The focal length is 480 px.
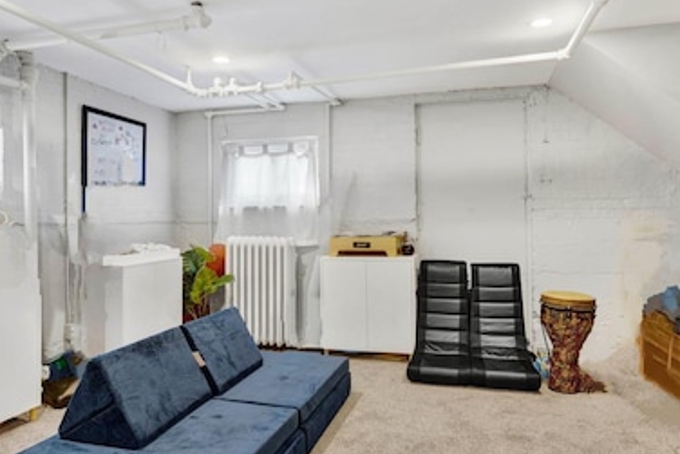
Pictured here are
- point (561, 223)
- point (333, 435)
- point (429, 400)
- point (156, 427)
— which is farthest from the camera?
point (561, 223)

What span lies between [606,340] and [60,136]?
505cm

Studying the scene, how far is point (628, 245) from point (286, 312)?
3.26 metres

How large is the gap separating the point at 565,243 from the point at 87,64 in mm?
4376

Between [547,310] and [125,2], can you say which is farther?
[547,310]

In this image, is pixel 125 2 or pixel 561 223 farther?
pixel 561 223

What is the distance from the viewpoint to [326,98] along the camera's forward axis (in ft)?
15.7

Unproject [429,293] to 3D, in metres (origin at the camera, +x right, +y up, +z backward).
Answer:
(0.84, -0.62, -4.49)

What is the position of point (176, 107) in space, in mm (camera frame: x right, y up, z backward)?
(-1786, 1305, -5158)

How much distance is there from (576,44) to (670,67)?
2.19 ft

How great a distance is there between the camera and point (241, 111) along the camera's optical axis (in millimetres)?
5202

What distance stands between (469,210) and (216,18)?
2.96 meters

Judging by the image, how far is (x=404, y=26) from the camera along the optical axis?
305 cm

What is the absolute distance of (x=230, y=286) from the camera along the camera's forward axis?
5.05 metres

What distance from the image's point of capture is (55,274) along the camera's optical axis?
380 centimetres

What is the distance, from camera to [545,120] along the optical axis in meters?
4.48

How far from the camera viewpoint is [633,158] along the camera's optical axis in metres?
4.29

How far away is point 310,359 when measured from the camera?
3529mm

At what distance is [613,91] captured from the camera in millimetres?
3562

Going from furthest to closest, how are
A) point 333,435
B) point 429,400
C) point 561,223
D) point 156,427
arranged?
point 561,223
point 429,400
point 333,435
point 156,427

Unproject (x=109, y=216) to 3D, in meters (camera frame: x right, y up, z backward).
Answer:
(-2.14, 0.10, -4.39)

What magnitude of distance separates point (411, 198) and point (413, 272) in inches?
31.0

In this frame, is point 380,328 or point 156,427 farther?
point 380,328
